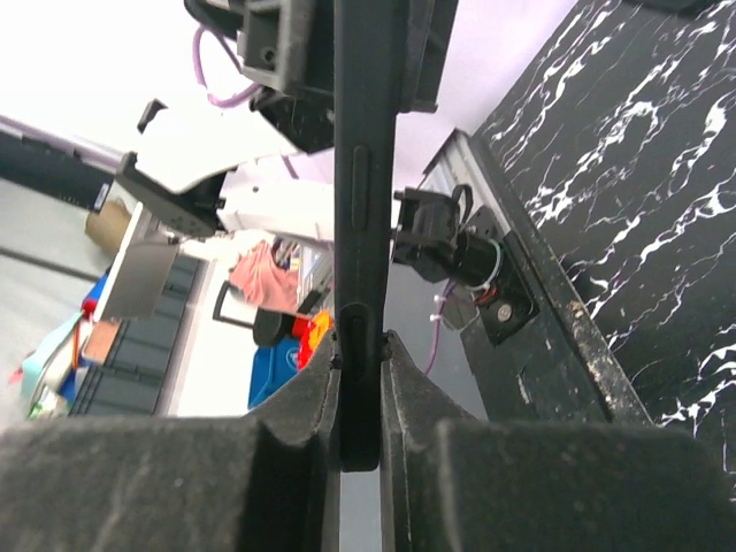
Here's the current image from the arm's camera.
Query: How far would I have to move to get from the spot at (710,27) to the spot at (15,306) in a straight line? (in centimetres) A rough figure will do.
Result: 307 centimetres.
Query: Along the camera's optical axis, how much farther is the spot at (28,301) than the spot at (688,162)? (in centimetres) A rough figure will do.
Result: 213 centimetres.
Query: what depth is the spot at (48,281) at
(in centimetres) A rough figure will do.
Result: 264 centimetres.
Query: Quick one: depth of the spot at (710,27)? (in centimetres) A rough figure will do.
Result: 40 centimetres.
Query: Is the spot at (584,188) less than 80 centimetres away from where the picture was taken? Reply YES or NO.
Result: YES.
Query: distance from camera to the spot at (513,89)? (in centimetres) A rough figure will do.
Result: 65 centimetres.
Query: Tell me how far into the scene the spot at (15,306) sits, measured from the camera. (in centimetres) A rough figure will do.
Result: 245 centimetres.
